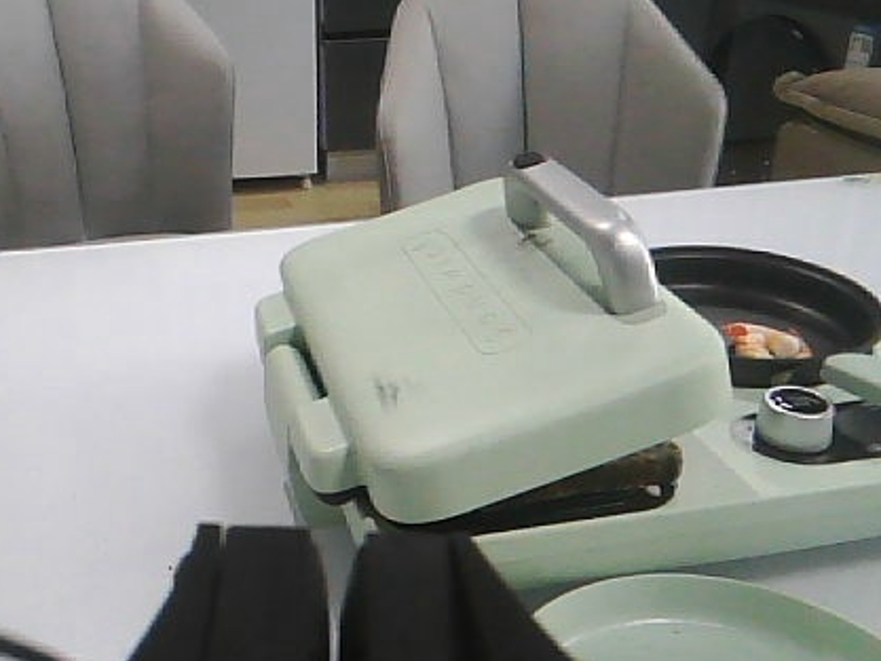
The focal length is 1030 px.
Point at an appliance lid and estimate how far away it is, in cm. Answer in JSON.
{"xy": [465, 355], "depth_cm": 47.2}
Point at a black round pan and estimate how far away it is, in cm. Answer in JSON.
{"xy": [734, 286], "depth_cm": 67.7}
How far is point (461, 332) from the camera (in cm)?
48.8
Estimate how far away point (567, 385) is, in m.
0.433
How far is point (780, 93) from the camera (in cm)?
188.3
